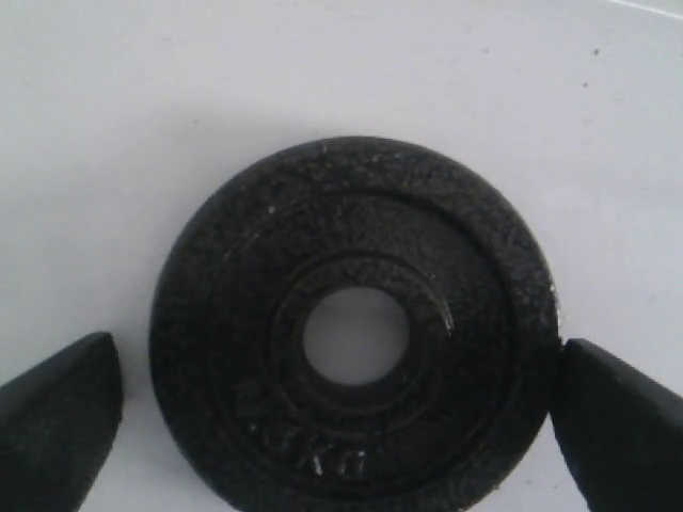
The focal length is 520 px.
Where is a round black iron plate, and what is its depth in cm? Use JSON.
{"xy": [335, 213], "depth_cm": 10.9}
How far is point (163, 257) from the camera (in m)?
0.12
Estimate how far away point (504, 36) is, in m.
0.12
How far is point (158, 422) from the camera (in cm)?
11.8
